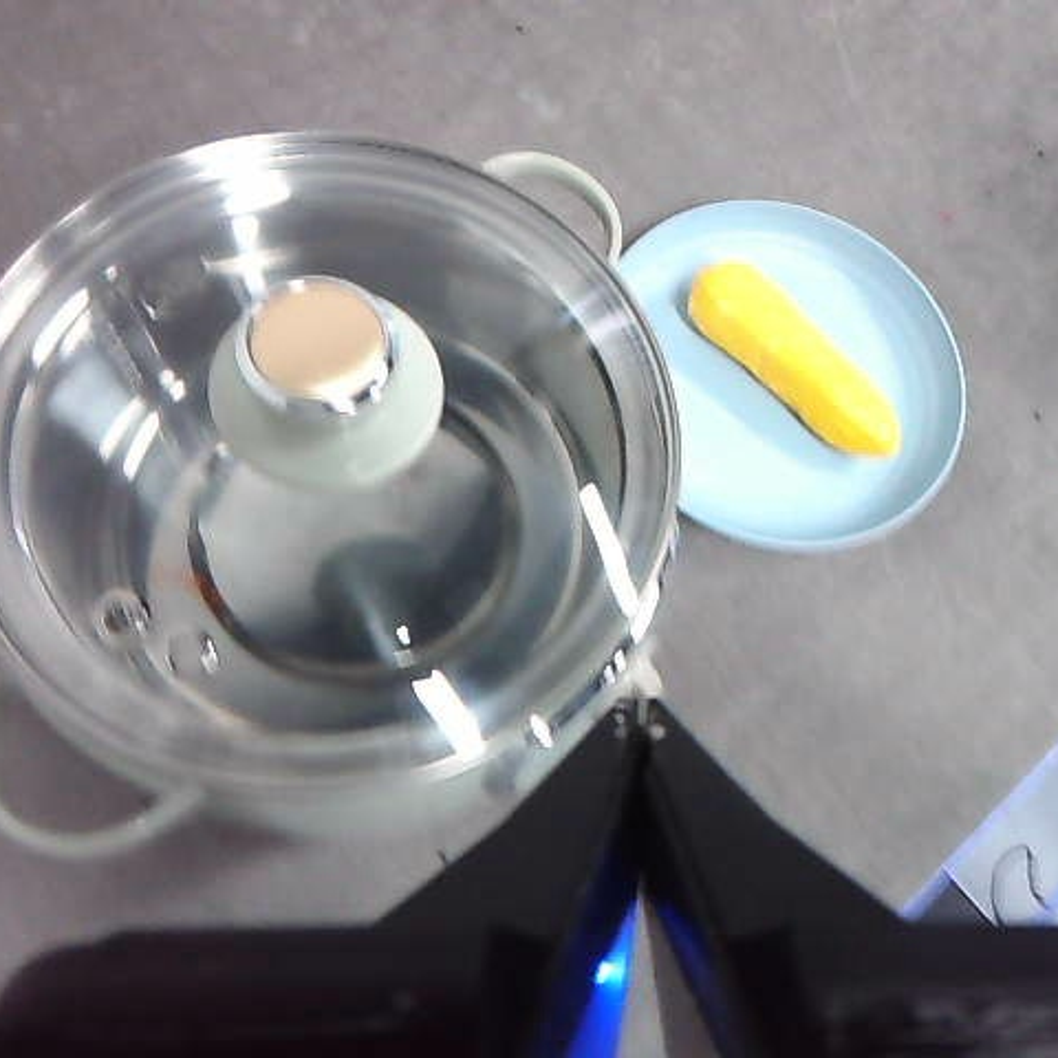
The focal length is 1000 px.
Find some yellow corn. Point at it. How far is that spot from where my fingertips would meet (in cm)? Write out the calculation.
Where the fingertips would meet: at (637, 732), depth ≈ 13.3 cm
Yellow corn: at (741, 309), depth ≈ 50.9 cm
Forward = object depth - fingertip depth = 50.9 - 13.3 = 37.6 cm
Right of the fingertips ≈ 5.3 cm
Down from the fingertips ≈ -14.0 cm
Distance = √(forward² + right² + down²) = √(37.6² + 5.3² + (-14.0)²) = 40.5 cm
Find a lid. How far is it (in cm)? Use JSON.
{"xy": [309, 419], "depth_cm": 29.8}
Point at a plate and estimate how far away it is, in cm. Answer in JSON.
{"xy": [761, 479], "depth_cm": 51.6}
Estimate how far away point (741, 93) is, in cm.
60.7
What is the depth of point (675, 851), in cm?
9.3
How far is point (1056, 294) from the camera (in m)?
0.593
